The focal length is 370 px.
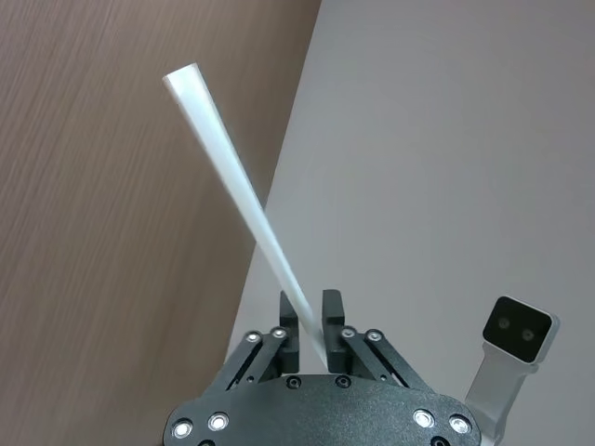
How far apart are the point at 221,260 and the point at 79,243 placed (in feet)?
1.130

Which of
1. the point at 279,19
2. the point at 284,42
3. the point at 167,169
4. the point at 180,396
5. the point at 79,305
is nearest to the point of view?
the point at 79,305

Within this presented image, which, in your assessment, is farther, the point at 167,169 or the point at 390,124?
the point at 390,124

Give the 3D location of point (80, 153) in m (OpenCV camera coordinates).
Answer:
(-0.223, -0.074, 0.375)

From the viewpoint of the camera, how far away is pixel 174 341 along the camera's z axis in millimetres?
618

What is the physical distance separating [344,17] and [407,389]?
949mm

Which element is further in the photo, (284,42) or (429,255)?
(284,42)

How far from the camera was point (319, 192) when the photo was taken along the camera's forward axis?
83.4cm

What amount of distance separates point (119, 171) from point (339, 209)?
1.598 ft

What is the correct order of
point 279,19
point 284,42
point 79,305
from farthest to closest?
point 284,42 → point 279,19 → point 79,305

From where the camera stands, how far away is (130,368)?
0.523 m

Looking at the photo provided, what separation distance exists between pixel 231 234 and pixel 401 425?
64.8cm

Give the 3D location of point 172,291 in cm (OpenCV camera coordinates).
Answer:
(-19.9, 10.6, 58.4)

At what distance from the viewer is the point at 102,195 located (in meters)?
0.412

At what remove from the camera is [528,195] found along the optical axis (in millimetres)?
663

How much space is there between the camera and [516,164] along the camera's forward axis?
0.679 m

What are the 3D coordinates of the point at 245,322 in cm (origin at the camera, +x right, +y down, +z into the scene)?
(-11.6, 22.5, 84.0)

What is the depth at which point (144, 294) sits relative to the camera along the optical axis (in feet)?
1.705

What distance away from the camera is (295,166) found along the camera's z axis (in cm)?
86.9

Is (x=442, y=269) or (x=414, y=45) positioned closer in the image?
(x=442, y=269)

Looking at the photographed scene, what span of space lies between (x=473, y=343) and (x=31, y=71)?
0.740m

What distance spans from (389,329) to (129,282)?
1.605ft

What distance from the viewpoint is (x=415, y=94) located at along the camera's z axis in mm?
785
